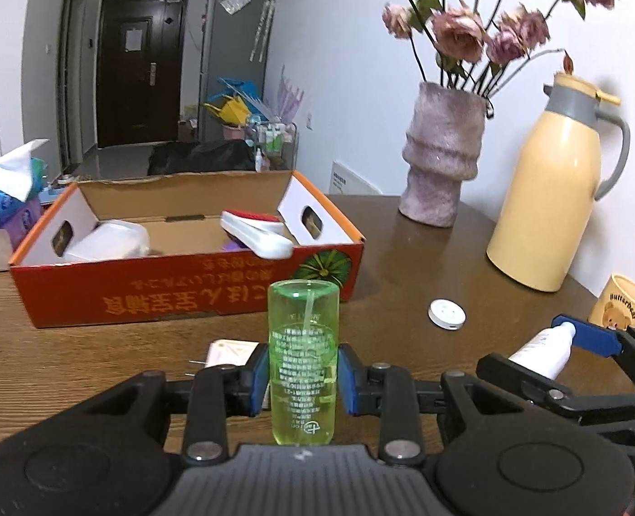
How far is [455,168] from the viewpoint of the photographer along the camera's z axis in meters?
0.49

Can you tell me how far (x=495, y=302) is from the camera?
37.9cm

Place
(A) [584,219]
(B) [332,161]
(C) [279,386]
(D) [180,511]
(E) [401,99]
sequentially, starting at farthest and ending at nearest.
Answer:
(B) [332,161] > (E) [401,99] > (A) [584,219] > (C) [279,386] > (D) [180,511]

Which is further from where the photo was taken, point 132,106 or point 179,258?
point 132,106

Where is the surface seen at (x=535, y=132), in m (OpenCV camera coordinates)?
(0.303, -0.175, 0.377)

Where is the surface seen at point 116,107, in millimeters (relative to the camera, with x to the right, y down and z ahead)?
(-2594, -1993, 3536)

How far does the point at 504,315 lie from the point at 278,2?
2.84 m

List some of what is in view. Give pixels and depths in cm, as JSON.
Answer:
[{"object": "table", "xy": [80, 374], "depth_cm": 20.6}, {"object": "box", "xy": [189, 293], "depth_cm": 27.0}, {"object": "green bottle", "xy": [303, 352], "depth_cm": 12.7}]

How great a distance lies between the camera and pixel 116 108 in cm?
354.2

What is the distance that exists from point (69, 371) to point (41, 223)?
16.5 centimetres

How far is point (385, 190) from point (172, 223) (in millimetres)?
875

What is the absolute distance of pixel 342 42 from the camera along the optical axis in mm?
1340

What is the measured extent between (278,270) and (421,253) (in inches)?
9.99

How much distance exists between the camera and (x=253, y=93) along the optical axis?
2.25 metres

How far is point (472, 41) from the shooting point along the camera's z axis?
29.4 centimetres

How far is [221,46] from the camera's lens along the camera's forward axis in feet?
7.62

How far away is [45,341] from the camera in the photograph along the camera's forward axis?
222 mm
